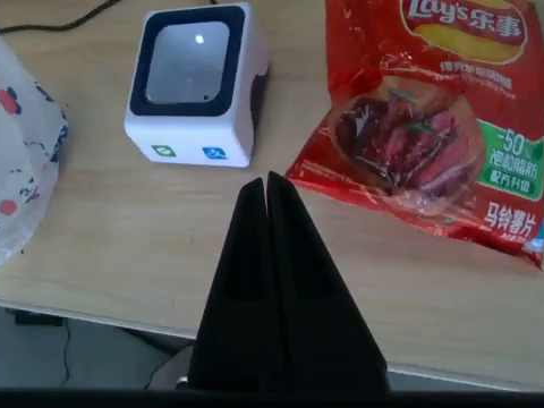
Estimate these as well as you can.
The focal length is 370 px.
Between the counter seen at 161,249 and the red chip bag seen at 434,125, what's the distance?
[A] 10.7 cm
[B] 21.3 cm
[B]

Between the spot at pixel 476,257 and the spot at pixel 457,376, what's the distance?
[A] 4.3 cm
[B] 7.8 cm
[B]

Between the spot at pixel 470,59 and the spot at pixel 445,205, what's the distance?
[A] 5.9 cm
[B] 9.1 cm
[B]

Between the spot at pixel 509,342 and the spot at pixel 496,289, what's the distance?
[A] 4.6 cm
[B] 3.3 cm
[B]

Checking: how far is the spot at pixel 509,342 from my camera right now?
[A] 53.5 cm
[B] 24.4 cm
[B]

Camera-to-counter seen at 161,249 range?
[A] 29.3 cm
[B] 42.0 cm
[A]

